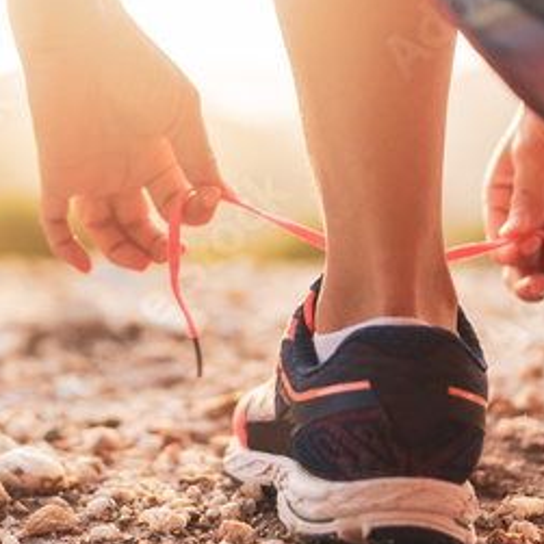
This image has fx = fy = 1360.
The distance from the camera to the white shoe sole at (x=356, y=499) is 55 cm.
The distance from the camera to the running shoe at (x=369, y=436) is 55 cm.
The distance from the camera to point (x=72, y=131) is 66 cm.
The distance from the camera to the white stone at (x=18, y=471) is 64 cm.
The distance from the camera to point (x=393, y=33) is 56 cm.
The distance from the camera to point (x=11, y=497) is 64 cm.
